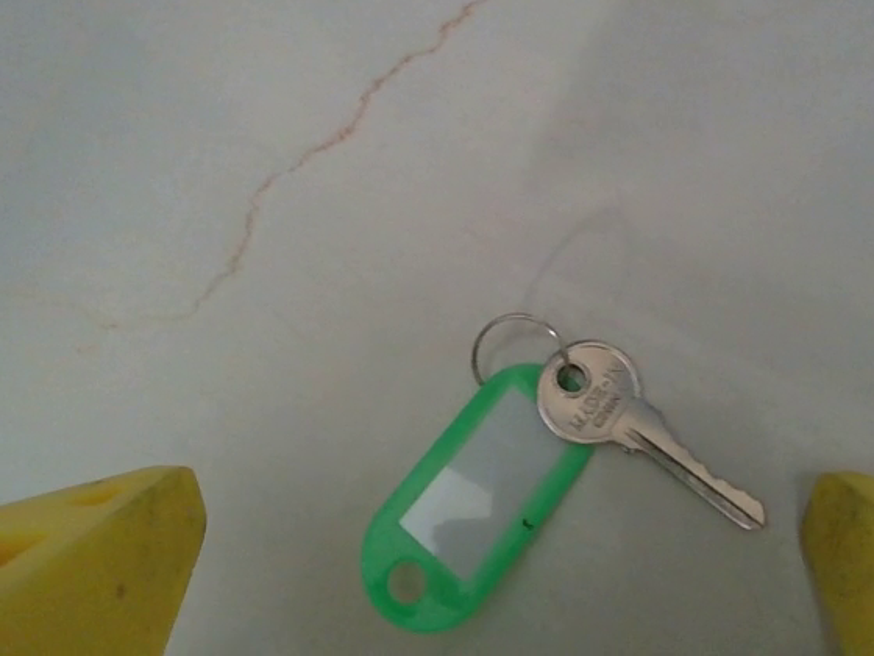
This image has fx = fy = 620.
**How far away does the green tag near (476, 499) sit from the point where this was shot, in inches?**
I'd estimate 4.1in.

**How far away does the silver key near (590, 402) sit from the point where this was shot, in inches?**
I'd estimate 4.2in.

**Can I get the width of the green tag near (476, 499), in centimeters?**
Looks like 2.3cm.

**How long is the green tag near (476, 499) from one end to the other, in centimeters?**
Approximately 4.0cm.

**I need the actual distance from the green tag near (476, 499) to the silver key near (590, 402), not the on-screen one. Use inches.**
They're about 1.0in apart.

